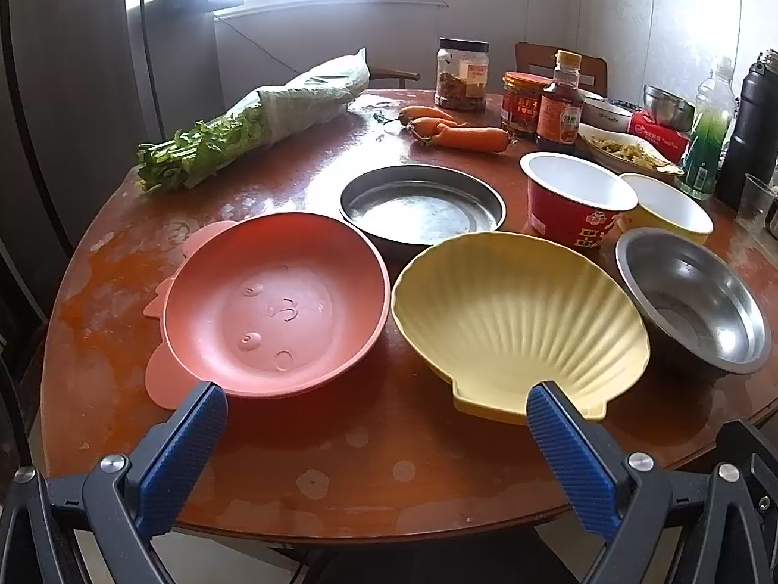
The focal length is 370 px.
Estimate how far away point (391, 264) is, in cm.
26.3
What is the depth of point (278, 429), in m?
0.164
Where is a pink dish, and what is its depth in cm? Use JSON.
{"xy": [269, 310], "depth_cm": 22.0}
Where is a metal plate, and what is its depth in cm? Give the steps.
Location: (411, 205)
Edge pixels: (341, 207), (505, 207)
Size in the image = 505 - 341 = 164 px
Real size ~ 14.0 cm
Depth = focal length * real size / size in the image = 370 * 14.0 / 164 = 31.6 cm
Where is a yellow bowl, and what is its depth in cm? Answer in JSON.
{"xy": [503, 313], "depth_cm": 21.8}
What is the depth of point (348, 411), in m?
0.173
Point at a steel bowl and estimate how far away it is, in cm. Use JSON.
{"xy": [689, 329], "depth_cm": 20.5}
